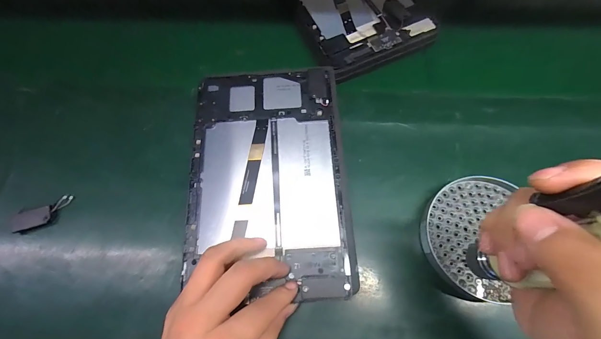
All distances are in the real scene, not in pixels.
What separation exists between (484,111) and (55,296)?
0.51m

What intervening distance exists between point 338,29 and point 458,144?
0.20 m

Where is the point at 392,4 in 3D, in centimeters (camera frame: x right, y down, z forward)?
(11.7, -20.9, 35.9)

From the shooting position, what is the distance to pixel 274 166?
0.29m

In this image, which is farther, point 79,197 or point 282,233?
point 79,197

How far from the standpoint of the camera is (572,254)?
0.12 m

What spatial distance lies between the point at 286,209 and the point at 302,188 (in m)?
0.03

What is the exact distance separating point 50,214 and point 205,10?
1240 mm

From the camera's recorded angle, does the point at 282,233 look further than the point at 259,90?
No

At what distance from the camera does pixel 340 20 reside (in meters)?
0.36

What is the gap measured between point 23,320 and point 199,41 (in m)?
1.25

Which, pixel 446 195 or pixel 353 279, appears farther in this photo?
pixel 446 195

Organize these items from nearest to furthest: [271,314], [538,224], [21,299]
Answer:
[538,224] < [271,314] < [21,299]

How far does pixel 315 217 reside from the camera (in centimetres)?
27.7

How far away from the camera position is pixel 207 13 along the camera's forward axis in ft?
4.17

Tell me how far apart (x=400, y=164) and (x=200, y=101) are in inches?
9.21

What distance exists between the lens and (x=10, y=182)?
0.32m

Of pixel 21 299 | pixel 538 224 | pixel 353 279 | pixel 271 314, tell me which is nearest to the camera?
pixel 538 224

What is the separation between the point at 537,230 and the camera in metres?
0.13

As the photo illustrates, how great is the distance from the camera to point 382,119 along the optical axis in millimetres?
334

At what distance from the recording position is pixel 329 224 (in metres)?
0.28

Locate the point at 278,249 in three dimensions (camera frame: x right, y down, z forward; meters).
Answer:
(-0.020, 0.073, 0.261)

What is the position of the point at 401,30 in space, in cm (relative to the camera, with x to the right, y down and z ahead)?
(12.6, -17.2, 35.2)
